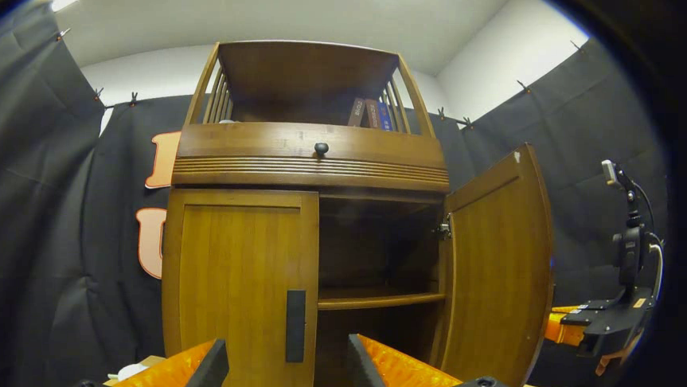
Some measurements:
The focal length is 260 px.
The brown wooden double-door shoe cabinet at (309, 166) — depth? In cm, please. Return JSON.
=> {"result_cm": 48.6}
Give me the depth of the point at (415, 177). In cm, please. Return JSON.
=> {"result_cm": 52.8}
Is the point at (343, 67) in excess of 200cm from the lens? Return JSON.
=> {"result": false}
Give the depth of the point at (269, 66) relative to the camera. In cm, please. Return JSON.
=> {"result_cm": 79.2}
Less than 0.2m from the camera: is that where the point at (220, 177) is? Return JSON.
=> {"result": false}
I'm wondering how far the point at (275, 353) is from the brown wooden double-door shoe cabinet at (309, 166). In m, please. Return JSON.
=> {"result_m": 0.403}
